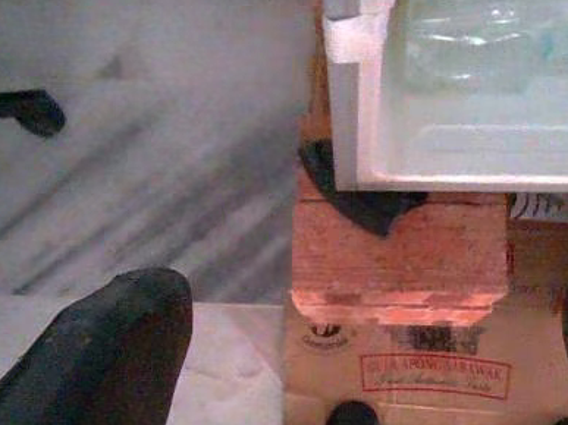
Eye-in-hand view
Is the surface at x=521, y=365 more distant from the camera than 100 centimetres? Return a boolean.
false
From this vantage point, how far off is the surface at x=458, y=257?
52.8 centimetres
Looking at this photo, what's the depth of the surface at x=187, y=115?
83.7 centimetres
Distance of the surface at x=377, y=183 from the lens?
52.2 centimetres
